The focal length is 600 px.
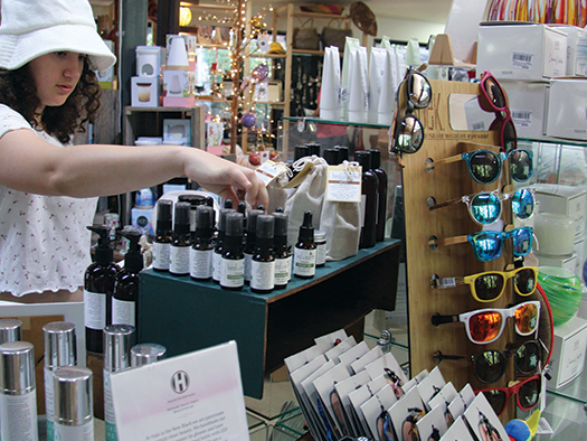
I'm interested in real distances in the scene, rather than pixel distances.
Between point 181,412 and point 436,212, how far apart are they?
84 centimetres

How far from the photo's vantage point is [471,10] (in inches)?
82.3

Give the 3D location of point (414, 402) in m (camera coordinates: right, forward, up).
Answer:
(0.22, 1.08, -0.33)

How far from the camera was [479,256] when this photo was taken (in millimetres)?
1358

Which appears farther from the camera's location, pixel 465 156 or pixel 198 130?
pixel 198 130

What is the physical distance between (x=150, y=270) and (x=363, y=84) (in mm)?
1327

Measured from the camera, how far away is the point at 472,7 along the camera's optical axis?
209 centimetres

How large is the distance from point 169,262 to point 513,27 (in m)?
1.15

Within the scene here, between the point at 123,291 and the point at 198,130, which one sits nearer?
the point at 123,291

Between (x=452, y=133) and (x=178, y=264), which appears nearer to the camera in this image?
(x=178, y=264)

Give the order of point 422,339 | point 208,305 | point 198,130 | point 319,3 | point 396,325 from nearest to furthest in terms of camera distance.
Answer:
point 208,305
point 422,339
point 396,325
point 198,130
point 319,3

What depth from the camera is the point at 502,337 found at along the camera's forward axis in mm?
1482

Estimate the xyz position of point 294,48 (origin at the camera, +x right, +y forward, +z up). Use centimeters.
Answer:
(2, 993, 284)

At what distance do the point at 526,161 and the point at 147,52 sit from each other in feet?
12.9

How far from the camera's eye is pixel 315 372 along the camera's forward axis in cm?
114

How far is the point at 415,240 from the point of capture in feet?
4.67

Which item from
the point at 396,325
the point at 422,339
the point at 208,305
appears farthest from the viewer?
the point at 396,325

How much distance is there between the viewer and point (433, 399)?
1.11 metres

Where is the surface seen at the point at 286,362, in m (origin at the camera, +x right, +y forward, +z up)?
(-0.01, 1.16, -0.27)

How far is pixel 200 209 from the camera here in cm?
124

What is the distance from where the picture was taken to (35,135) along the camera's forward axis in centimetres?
147

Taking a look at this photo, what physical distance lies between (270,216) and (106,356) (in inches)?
15.4

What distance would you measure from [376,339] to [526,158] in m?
0.72
